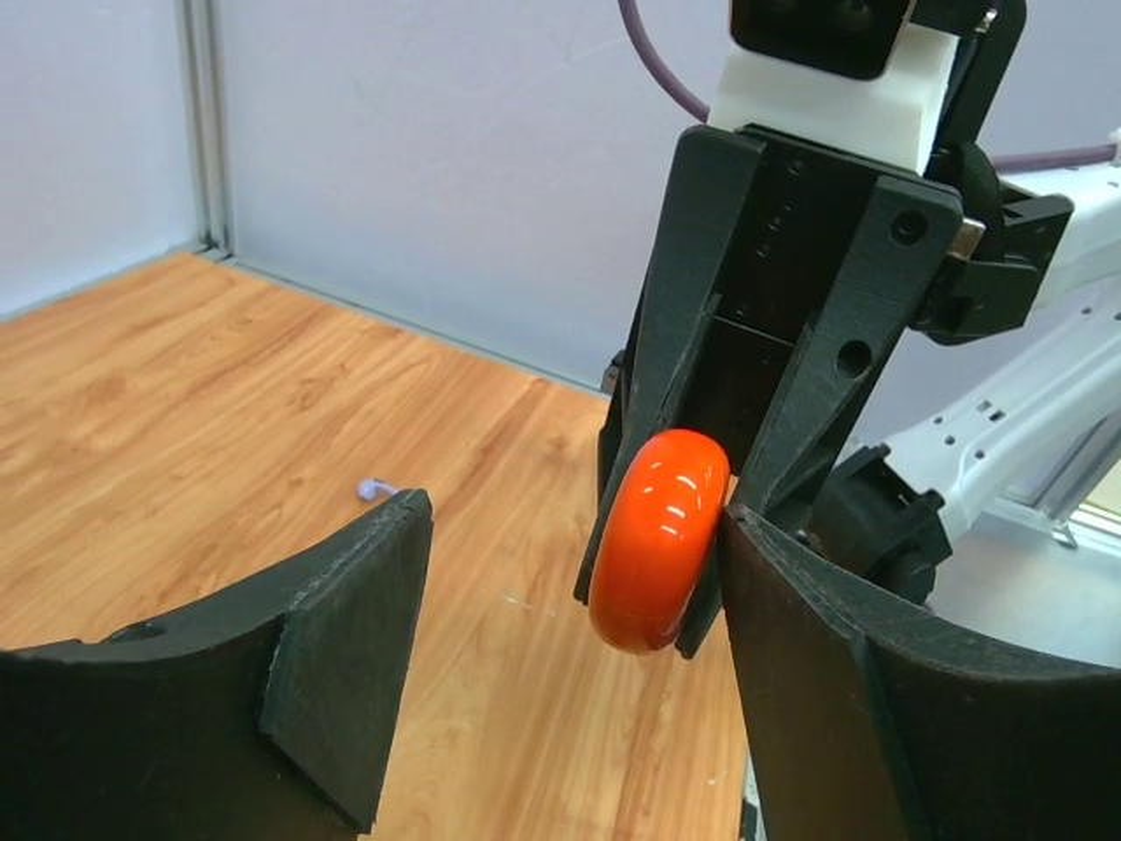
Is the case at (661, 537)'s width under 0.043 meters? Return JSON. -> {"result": true}
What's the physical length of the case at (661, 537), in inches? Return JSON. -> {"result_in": 1.8}
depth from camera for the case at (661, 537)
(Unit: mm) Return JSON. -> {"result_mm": 128}
